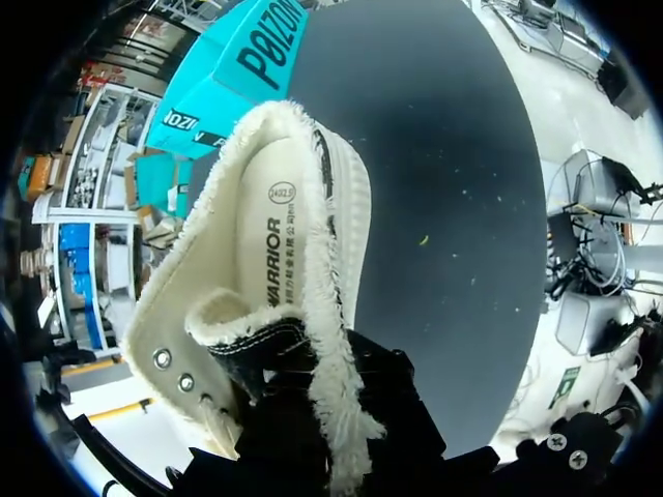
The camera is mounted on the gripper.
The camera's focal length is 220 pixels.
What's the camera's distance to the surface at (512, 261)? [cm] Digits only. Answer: 18.2
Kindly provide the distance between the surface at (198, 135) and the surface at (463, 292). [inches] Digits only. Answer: 19.4
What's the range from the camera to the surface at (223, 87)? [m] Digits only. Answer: 0.196
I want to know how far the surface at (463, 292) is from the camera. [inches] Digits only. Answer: 8.1
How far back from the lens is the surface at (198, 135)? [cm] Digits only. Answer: 30.8
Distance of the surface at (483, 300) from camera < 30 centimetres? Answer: Yes.
